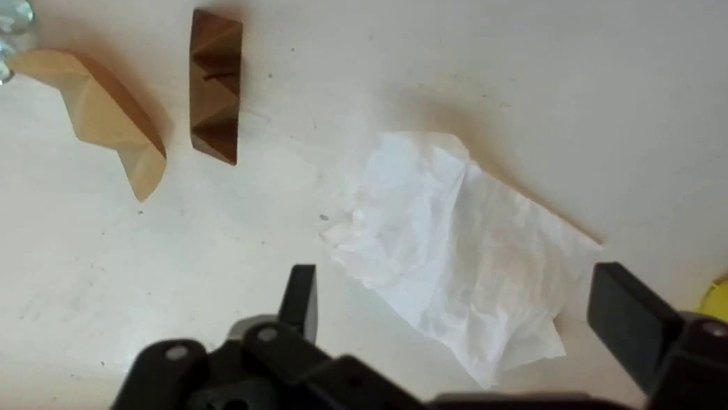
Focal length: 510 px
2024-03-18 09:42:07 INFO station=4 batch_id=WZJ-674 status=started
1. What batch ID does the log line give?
The batch ID in the log line is WZJ-674.
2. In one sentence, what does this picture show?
The picture shows a black gripper over a pale surface with a crumpled white sheet, two folded brown pieces and a few partly visible items at the edges.
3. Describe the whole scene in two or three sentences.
A crumpled white sheet, like tissue or thin cloth, lies on a pale, slightly marked surface between the black fingers of a gripper. Two folded brown pieces with zigzag creases, one lighter than the other, sit at the upper left. Part of something clear and shiny shows at the left edge, and part of a yellow object shows at the right edge.
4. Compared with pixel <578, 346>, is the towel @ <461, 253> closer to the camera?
Yes.
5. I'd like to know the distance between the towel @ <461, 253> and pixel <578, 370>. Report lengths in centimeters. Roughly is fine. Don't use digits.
Nineteen centimetres.
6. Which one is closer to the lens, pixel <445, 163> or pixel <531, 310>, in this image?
Pixel <445, 163>.
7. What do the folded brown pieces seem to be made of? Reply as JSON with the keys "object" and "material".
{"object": "folded brown pieces", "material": "paper or thin card"}
